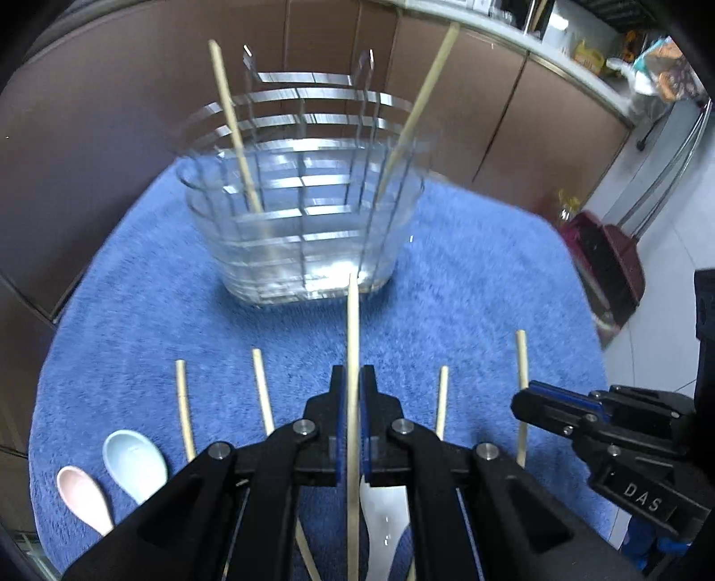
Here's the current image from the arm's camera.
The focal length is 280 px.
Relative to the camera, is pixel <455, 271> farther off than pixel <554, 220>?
No
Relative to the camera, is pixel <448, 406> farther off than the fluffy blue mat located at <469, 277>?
No
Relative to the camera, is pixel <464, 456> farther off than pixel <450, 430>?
No
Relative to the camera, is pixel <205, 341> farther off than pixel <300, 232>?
Yes
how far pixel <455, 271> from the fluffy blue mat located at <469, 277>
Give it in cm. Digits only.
1.6
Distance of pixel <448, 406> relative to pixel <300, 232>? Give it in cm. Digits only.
15.4
